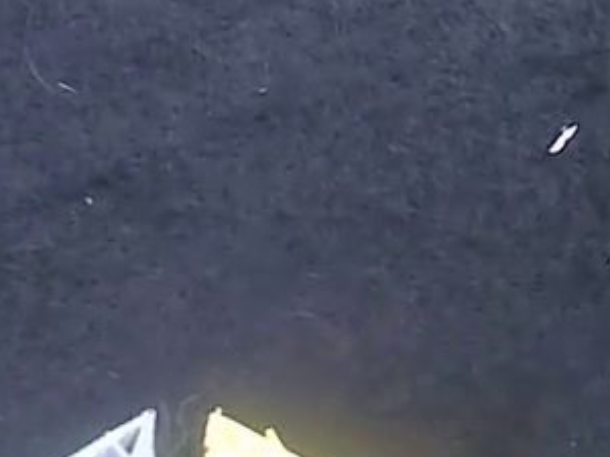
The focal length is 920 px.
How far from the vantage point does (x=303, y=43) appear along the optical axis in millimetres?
168

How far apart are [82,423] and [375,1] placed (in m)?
0.092

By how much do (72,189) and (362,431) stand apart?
0.218 ft

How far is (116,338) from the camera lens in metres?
0.151

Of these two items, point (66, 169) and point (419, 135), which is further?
point (419, 135)

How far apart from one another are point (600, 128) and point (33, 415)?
0.399ft

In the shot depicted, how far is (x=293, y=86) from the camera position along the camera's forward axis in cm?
16.7

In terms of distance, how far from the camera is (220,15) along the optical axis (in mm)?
163

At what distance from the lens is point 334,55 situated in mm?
170

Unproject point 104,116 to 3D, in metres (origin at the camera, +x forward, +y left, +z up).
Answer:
(0.154, 0.033, 0.018)

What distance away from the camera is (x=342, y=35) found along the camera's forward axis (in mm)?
171

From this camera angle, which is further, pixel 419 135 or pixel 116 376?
pixel 419 135

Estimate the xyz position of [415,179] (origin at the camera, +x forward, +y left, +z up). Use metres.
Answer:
(0.173, -0.020, 0.009)

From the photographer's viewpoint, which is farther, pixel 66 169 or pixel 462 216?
pixel 462 216

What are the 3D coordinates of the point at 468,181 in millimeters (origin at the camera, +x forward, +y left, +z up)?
(177, -31, 9)

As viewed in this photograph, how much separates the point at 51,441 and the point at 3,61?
6.2cm

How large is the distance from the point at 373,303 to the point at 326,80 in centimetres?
4.1

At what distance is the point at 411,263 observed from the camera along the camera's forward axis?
172mm

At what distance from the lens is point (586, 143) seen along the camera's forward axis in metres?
0.188

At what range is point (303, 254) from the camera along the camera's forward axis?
16.4 centimetres
